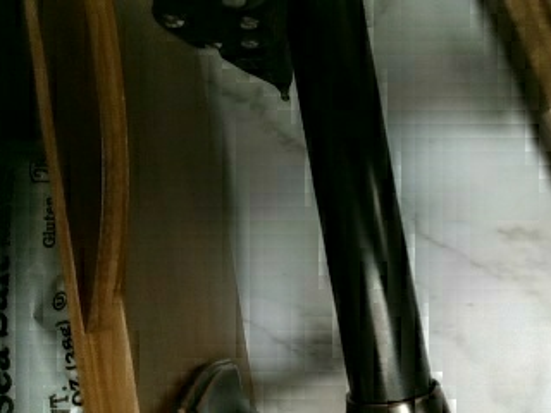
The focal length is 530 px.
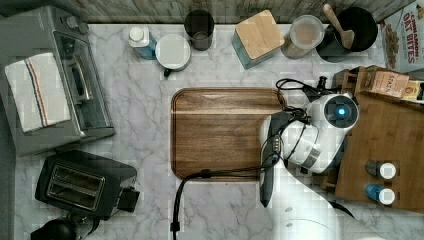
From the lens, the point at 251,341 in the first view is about 22 centimeters away.
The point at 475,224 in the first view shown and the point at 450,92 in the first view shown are 5 centimeters apart.
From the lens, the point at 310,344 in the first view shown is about 22 centimeters away.
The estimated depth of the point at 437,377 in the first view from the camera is 21 centimeters.
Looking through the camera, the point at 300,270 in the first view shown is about 22 centimeters away.
